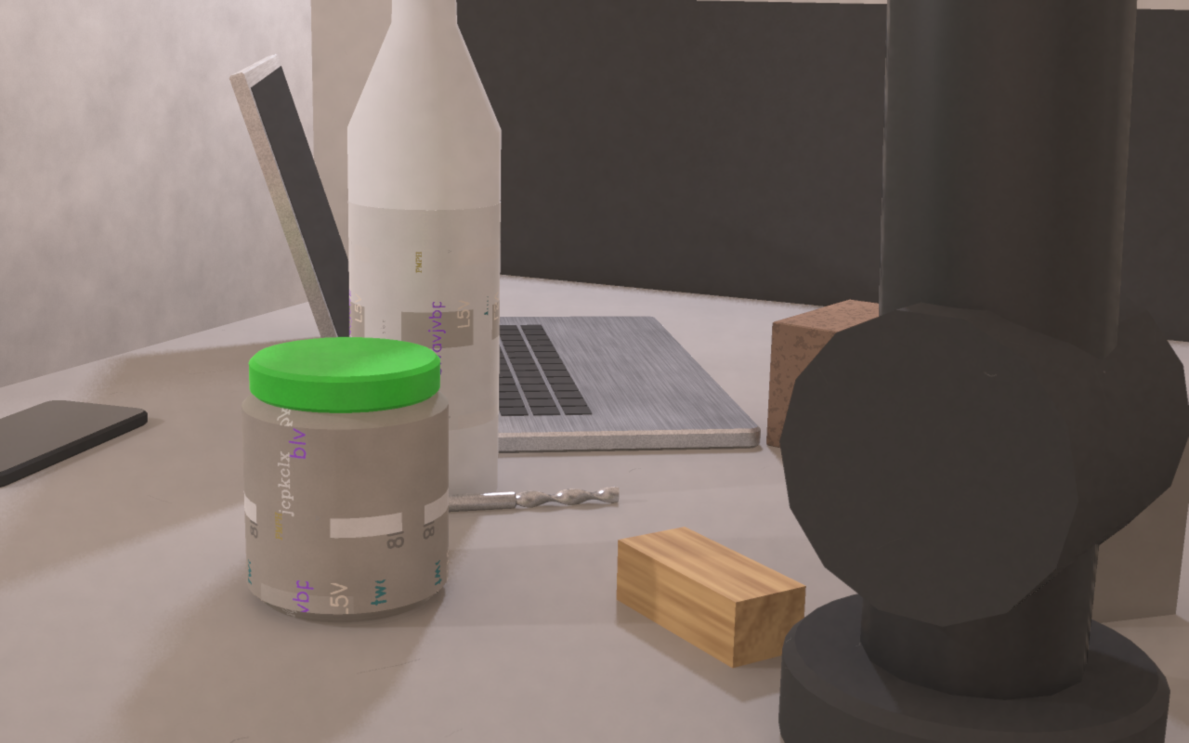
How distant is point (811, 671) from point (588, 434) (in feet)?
1.25

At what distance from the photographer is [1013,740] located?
460mm

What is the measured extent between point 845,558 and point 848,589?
19.4 cm

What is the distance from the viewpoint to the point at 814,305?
1.33 metres

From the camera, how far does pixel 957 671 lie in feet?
1.59

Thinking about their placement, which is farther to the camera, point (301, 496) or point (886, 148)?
point (301, 496)

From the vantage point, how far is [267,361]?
0.62 m

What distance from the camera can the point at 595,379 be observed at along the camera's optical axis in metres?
0.99

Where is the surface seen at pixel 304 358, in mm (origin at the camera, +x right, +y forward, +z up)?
(-119, 627, 6)

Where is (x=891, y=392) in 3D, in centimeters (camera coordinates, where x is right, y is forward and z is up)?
(9.0, 46.3, -0.6)

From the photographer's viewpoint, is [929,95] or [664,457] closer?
[929,95]

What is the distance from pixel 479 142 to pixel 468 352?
0.10 m

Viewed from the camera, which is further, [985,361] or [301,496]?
[301,496]

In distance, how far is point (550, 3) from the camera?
1.38 metres

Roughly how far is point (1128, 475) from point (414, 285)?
37.7 cm

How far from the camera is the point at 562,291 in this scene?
4.507ft

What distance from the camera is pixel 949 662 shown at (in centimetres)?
48.4
